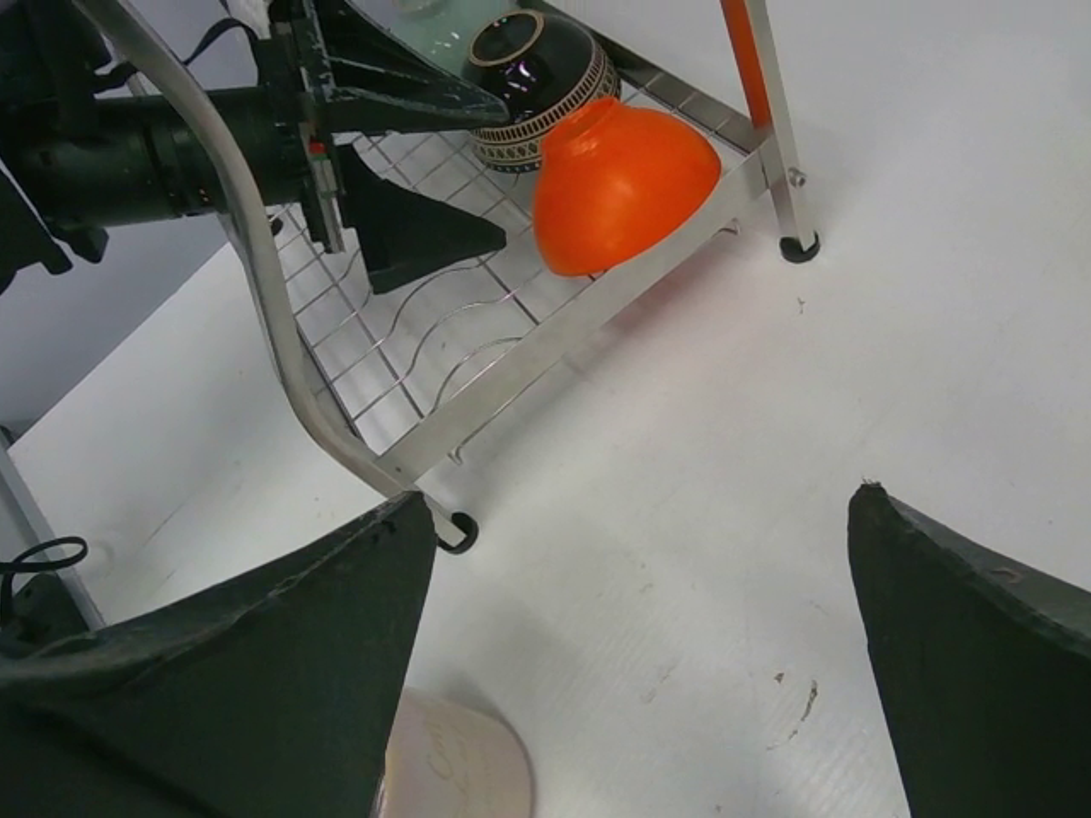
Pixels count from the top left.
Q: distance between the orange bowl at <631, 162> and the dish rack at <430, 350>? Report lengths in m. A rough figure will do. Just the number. 0.16
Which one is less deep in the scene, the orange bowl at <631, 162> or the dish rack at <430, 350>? orange bowl
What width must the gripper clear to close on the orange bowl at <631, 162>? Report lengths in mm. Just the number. 98
